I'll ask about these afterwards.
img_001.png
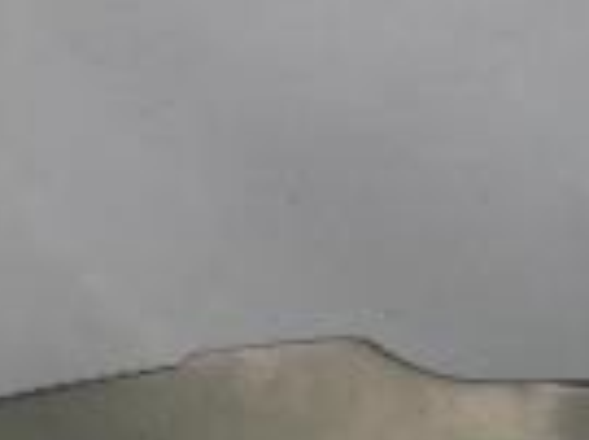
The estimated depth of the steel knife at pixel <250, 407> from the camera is 133 millimeters.
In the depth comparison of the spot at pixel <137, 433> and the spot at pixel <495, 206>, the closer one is the spot at pixel <137, 433>.
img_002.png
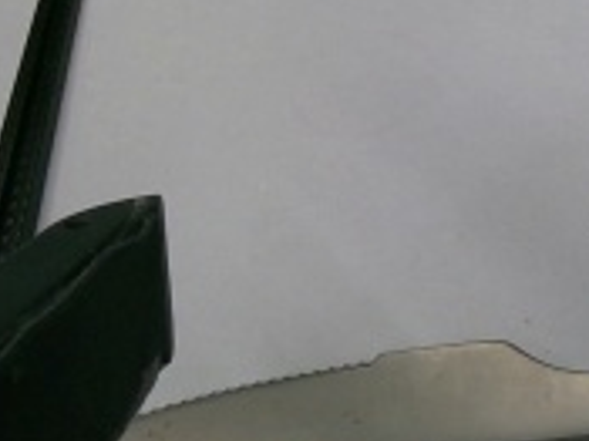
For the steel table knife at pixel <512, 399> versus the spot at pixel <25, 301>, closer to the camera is the spot at pixel <25, 301>.
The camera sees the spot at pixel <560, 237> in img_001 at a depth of 148 millimeters.
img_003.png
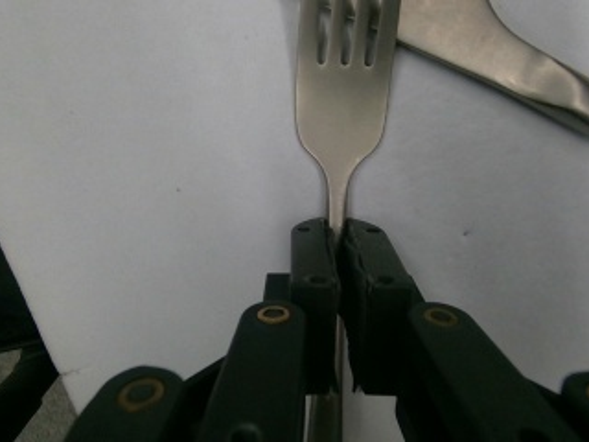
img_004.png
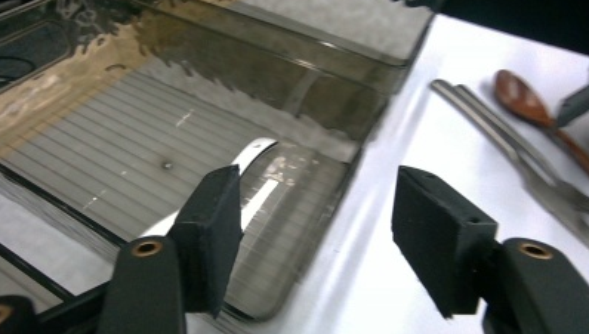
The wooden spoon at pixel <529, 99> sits 318 millimeters from the camera.
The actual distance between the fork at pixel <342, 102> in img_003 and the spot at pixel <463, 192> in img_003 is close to 38 millimeters.
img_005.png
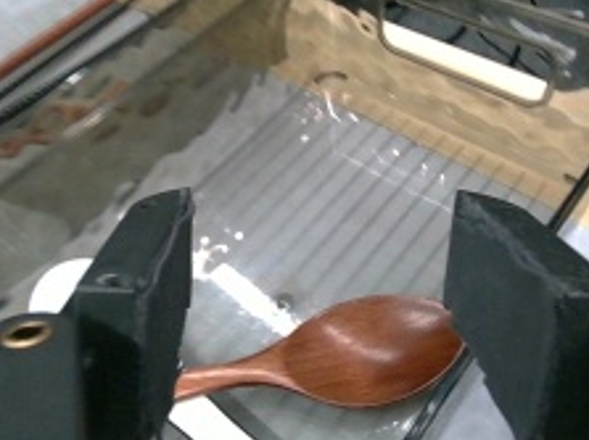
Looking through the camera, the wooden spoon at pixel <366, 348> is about 204 millimeters away.
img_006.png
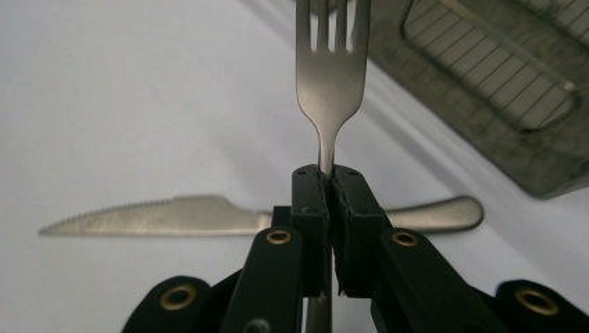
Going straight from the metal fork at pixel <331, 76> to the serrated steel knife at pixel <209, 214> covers 101 millimeters.
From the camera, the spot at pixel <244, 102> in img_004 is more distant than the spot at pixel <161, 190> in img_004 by 40 millimeters.
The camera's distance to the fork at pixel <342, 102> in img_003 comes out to 93 millimeters.
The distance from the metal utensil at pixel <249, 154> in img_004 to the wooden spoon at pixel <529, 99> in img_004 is 282 millimeters.
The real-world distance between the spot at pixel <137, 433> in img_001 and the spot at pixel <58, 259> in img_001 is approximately 33 millimeters.
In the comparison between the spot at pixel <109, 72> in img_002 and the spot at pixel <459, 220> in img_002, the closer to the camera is the spot at pixel <459, 220> in img_002.
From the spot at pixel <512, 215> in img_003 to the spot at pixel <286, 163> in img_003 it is 59 millimeters.
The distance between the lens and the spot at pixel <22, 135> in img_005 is 213 millimeters.
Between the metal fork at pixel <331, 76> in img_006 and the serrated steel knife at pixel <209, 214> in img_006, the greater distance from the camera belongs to the serrated steel knife.
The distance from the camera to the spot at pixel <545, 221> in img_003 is 102 millimeters.
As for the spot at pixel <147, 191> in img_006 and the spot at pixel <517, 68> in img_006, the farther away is the spot at pixel <517, 68> in img_006.
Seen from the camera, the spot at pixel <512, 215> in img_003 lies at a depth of 102 millimeters.
